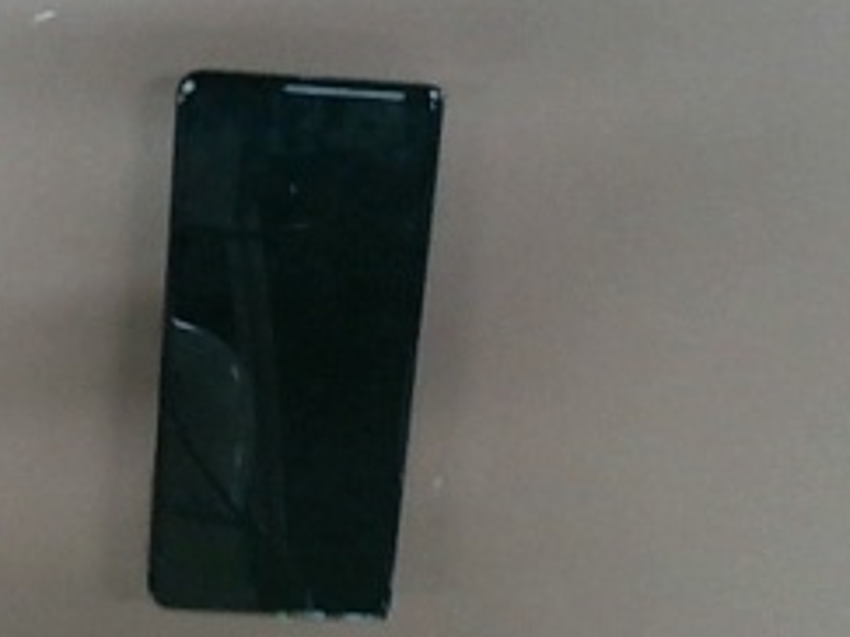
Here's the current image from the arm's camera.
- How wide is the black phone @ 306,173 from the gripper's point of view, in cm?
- ~7.0 centimetres
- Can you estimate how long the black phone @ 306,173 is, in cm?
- ~15.6 centimetres
